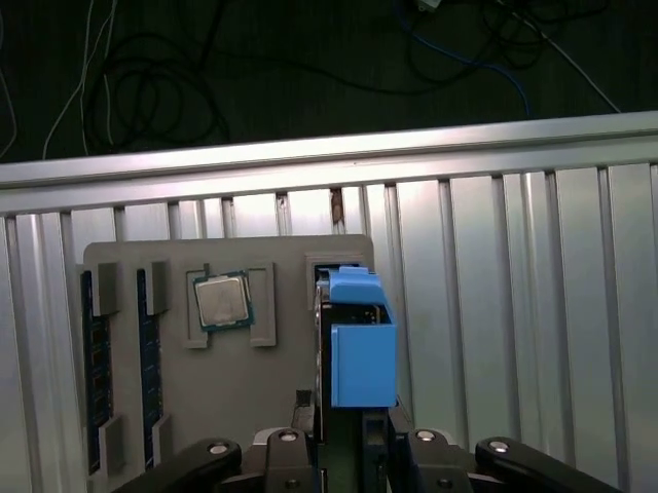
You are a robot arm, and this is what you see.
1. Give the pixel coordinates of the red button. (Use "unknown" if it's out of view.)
unknown
2. Find the distance between the processor chip at pixel <221, 300> and pixel <289, 81>. Answer in millimeters. A rough figure will do. Number only. (Use "unknown" if it's out of view.)
973
3. Give a pixel on a grey parts tray, and its distance along the optical axis in millimeters. (Use "unknown" if it's out of view.)
<258, 381>, 291 mm
4. From the camera, how far is pixel <270, 153>, in millimeters? A rough figure will do. Number only.
294
